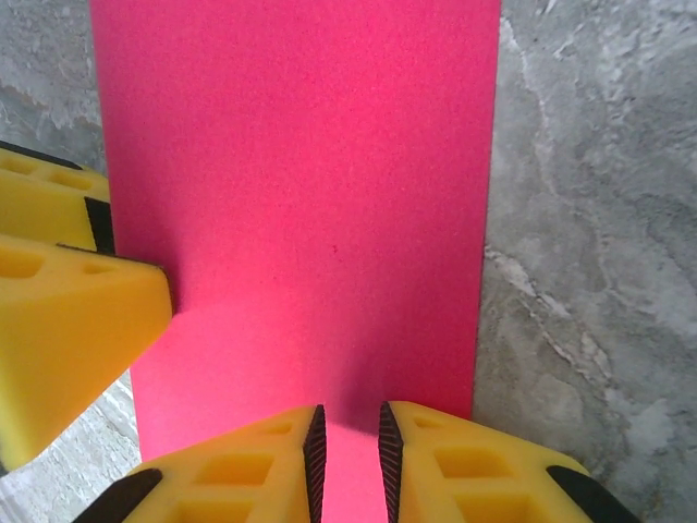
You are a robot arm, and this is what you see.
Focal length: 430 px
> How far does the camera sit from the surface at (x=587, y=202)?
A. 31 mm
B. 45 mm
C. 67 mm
C. 67 mm
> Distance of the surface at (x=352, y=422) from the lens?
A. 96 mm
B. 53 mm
A. 96 mm
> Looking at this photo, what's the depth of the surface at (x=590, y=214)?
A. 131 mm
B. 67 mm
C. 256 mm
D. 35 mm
B. 67 mm
